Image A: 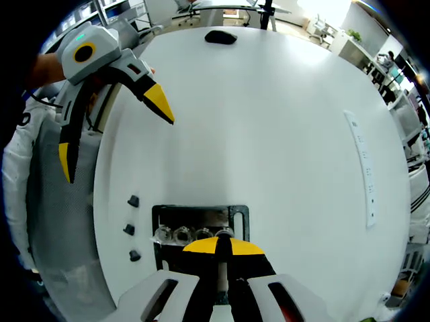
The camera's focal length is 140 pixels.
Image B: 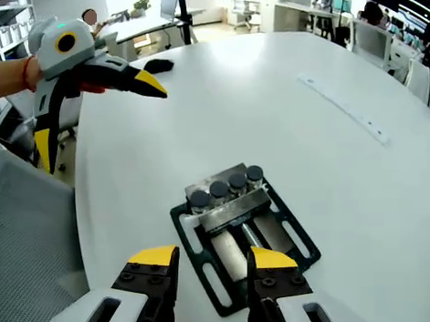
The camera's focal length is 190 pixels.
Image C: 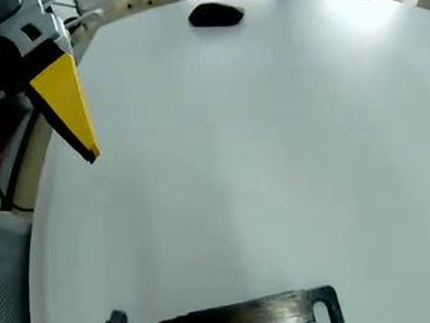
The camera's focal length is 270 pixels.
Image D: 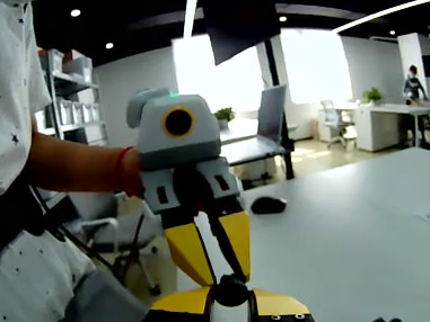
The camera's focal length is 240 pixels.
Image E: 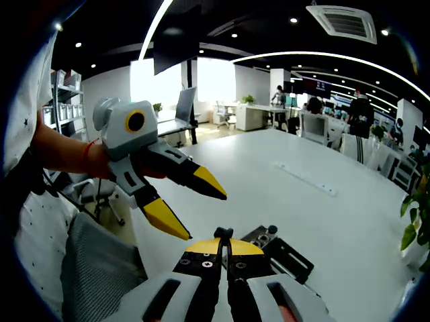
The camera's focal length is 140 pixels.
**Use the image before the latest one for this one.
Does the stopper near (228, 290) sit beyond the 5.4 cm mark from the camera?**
Yes

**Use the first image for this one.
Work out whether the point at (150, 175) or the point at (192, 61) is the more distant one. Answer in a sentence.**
From the camera's viewpoint, the farther of the point at (150, 175) and the point at (192, 61) is the point at (192, 61).

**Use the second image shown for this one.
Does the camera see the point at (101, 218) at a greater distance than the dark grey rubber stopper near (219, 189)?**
Yes

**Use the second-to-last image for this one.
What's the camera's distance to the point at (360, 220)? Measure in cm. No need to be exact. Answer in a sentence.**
Along the camera's viewing axis, the point at (360, 220) is 48 cm out.

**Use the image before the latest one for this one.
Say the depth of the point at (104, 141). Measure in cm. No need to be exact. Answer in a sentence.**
Looking through the camera, the point at (104, 141) is about 328 cm away.

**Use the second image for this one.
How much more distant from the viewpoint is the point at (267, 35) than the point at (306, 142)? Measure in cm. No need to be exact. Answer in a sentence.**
Compared with the point at (306, 142), the point at (267, 35) is farther from the lens by 46 cm.

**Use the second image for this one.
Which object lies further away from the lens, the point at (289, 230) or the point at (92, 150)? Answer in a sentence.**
Comparing how far the point at (289, 230) and the point at (92, 150) are from the camera, the farther is the point at (92, 150).

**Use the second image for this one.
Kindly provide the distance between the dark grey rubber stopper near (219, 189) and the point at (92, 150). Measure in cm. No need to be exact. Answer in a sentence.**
In the real scene, the dark grey rubber stopper near (219, 189) and the point at (92, 150) are separated by 29 cm, point to point.

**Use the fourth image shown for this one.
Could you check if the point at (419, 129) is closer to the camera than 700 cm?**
Yes

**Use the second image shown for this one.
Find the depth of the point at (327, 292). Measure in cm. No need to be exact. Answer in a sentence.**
The distance between the lens and the point at (327, 292) is 16 cm.

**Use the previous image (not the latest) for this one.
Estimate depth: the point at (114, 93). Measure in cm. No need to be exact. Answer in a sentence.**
Along the camera's viewing axis, the point at (114, 93) is 424 cm out.

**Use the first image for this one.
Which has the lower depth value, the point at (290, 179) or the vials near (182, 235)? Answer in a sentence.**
Between the vials near (182, 235) and the point at (290, 179), the nearer to the camera turns out to be the vials near (182, 235).

